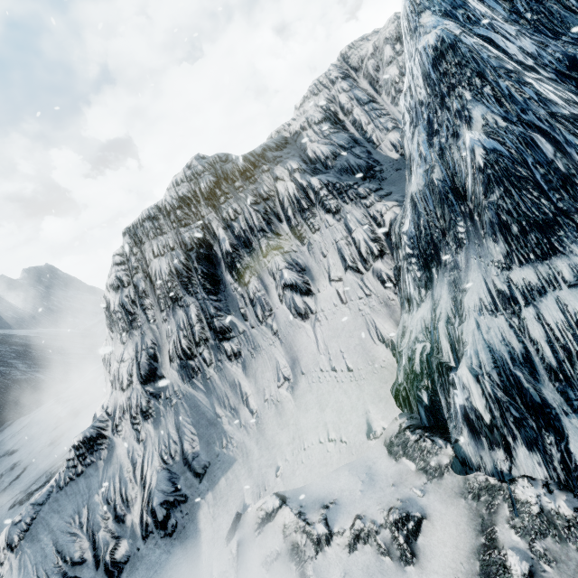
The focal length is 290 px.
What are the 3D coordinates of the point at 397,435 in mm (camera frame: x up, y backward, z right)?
(-1758, -3463, 1304)

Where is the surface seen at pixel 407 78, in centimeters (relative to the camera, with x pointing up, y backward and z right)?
(384, -527, 216)

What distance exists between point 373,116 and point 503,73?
4023 millimetres

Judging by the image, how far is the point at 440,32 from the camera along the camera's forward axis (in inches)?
169

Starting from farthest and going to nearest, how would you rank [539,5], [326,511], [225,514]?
[539,5] > [225,514] > [326,511]

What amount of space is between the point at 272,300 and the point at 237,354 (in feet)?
4.17

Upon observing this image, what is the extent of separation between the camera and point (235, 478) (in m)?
4.30

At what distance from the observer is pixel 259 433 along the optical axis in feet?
15.3

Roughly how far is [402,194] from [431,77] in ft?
6.73

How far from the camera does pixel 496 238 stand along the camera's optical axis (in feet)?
10.5

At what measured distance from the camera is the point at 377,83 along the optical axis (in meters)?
7.82

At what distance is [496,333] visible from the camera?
9.36 ft

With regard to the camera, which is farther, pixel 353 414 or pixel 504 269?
pixel 353 414

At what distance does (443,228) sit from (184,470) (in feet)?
17.5

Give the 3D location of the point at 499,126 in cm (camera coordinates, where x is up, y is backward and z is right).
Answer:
(198, -352, 257)

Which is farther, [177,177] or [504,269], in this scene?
[177,177]

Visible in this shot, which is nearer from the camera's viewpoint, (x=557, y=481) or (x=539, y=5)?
(x=557, y=481)

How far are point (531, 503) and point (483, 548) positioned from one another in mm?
517

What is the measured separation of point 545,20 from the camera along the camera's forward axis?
4.22m

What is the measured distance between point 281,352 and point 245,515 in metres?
2.43

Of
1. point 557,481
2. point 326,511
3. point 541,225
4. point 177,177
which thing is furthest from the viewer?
point 177,177

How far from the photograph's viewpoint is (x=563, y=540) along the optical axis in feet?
6.36

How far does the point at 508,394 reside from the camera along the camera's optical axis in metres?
2.48
